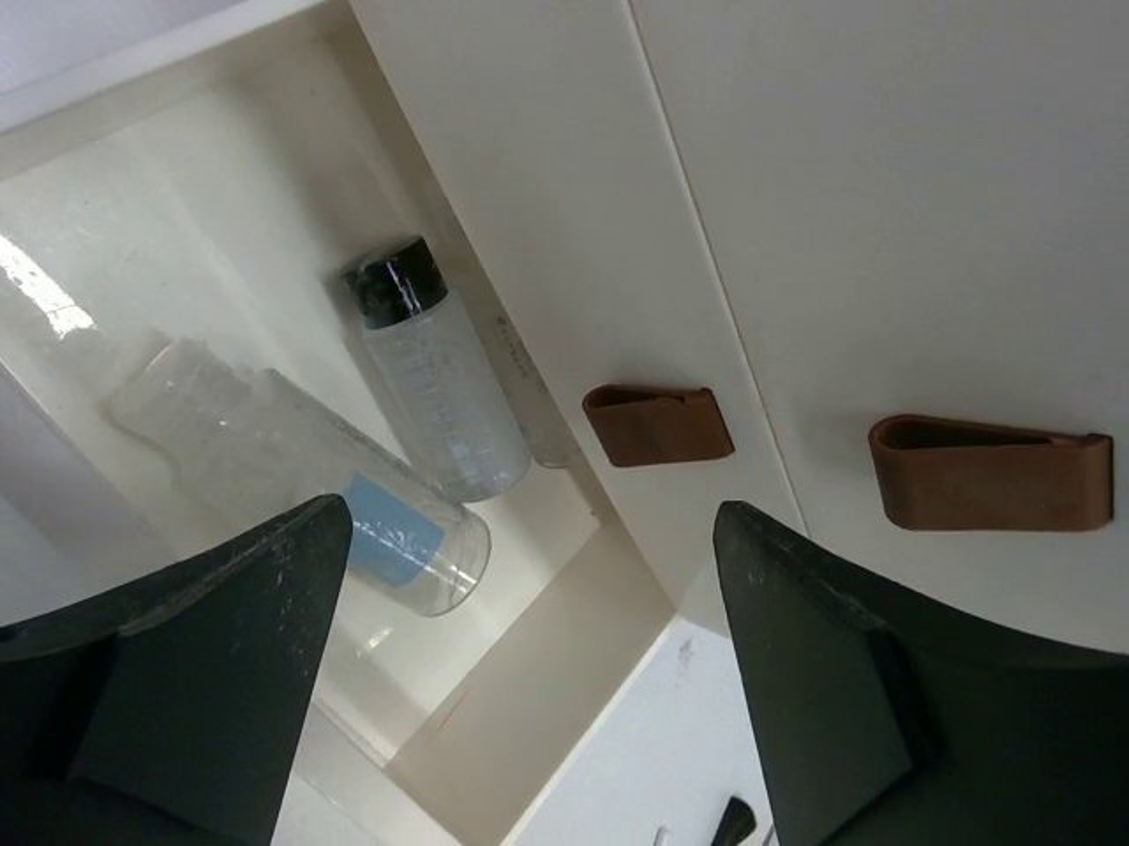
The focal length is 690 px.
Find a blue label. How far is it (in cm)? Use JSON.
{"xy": [394, 531], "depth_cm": 21.4}
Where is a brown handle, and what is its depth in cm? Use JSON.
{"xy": [658, 423], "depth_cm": 17.6}
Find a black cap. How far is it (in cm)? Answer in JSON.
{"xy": [399, 282], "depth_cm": 21.7}
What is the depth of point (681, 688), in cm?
41.9
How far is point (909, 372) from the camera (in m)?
0.126
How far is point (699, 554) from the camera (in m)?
0.229
